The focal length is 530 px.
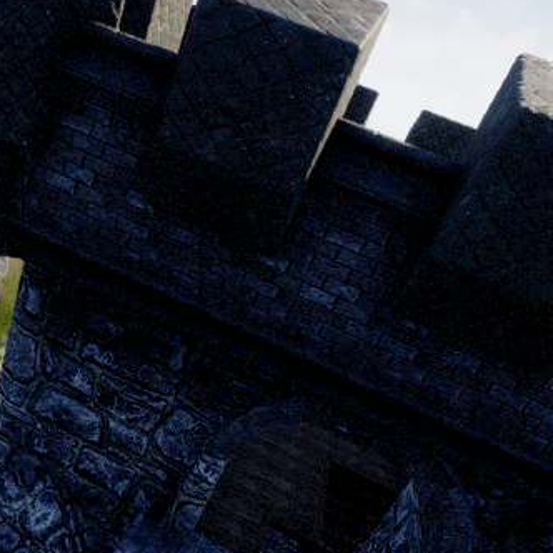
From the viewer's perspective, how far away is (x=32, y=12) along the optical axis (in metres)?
5.04

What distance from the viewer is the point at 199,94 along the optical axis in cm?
477

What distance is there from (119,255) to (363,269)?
2.55 meters

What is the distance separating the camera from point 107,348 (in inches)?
258

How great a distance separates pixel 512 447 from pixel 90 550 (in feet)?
19.6

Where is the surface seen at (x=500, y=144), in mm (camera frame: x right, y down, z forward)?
(1602, -924, 4566)

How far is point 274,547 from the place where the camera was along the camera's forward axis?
1621 centimetres

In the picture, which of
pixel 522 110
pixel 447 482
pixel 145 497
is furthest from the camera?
pixel 145 497

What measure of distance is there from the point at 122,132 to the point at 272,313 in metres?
2.37

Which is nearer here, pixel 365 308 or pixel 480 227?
pixel 480 227

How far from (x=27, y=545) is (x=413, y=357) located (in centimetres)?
607

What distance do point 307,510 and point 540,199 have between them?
8540mm

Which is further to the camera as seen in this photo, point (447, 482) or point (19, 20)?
point (447, 482)

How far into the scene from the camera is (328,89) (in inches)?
182

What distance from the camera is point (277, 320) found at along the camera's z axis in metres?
5.64

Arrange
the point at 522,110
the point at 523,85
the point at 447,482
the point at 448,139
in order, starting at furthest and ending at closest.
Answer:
the point at 448,139 → the point at 447,482 → the point at 523,85 → the point at 522,110

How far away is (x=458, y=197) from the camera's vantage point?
4807 mm

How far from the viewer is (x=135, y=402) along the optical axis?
667cm

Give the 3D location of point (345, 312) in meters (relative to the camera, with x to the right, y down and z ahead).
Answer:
(0.65, 0.39, 5.53)

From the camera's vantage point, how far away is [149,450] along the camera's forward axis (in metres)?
6.81

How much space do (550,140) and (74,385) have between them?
5.70 m

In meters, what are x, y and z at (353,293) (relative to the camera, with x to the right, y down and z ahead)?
(0.71, 0.21, 5.48)

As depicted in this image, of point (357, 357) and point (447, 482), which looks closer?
point (357, 357)
